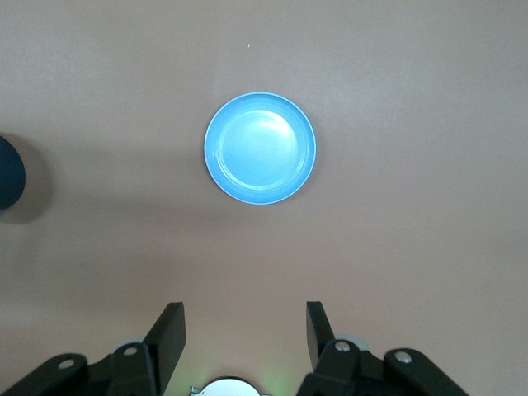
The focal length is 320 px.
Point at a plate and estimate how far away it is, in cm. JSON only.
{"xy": [260, 148], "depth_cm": 57.8}
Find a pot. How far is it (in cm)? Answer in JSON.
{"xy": [11, 172], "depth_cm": 56.1}
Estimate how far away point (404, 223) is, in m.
0.616
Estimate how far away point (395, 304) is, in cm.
65.6
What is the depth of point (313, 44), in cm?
54.4
